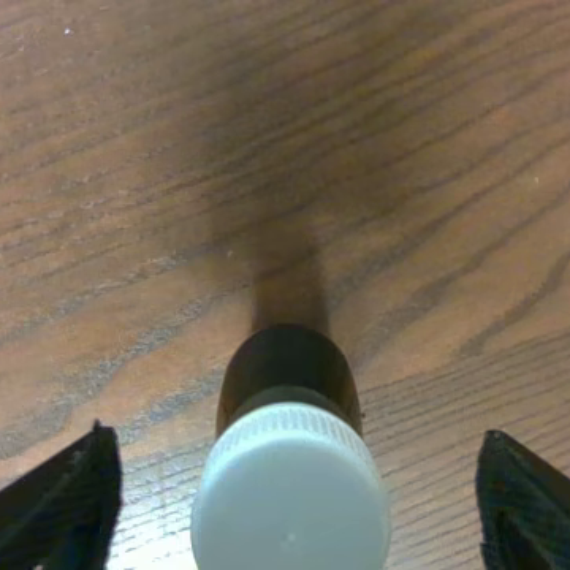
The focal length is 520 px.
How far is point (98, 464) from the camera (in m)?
0.088
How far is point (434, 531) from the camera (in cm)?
18.4
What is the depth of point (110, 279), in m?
0.184
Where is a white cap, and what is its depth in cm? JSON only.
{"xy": [290, 505], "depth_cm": 7.3}
